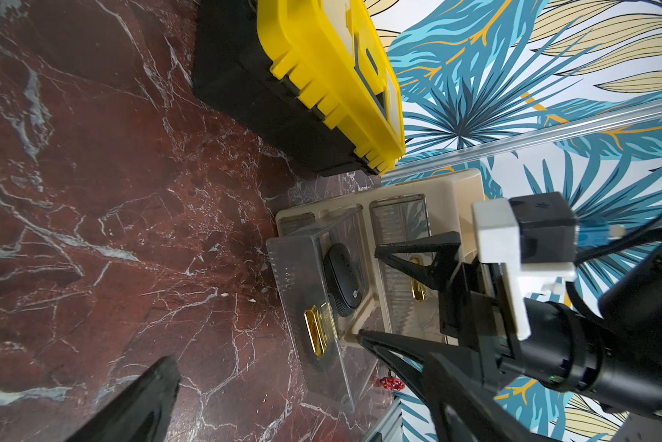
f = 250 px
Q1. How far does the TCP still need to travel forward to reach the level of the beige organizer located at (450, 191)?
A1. 18.4 centimeters

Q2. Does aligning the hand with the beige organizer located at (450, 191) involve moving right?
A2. yes

